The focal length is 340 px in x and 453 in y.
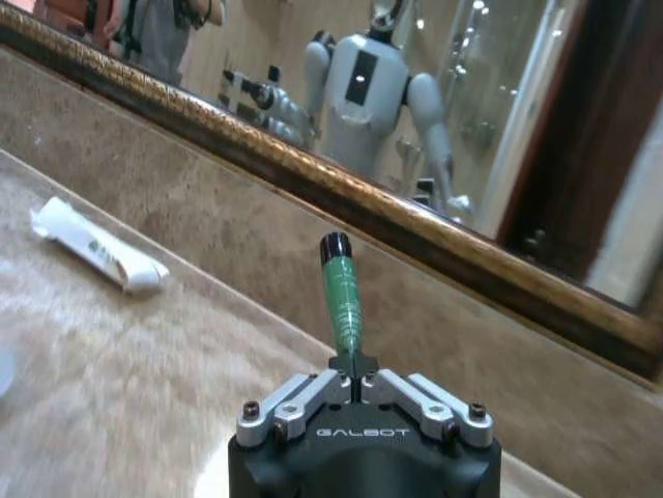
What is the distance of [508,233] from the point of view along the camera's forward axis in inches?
53.83

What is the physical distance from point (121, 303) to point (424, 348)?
0.357 meters

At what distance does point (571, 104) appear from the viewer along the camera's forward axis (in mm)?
1277

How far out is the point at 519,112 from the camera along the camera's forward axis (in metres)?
1.762

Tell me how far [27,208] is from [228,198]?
0.266m

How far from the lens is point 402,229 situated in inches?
16.50

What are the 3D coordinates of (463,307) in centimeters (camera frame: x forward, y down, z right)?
(41.6, 4.6, 15.7)

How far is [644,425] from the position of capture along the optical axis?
0.382 m

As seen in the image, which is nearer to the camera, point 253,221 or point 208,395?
point 208,395

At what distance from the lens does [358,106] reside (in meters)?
1.162

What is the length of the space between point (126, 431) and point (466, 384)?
36.4 centimetres

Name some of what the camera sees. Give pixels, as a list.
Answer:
- green tube (340, 297)

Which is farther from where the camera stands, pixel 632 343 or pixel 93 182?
pixel 93 182

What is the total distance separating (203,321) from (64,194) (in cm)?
32.9

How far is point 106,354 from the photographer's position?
1.001ft

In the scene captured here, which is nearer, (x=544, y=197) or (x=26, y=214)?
(x=26, y=214)

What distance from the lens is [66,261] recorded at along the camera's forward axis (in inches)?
15.52

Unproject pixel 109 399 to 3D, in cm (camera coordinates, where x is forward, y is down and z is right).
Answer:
(26.9, 8.5, -18.0)
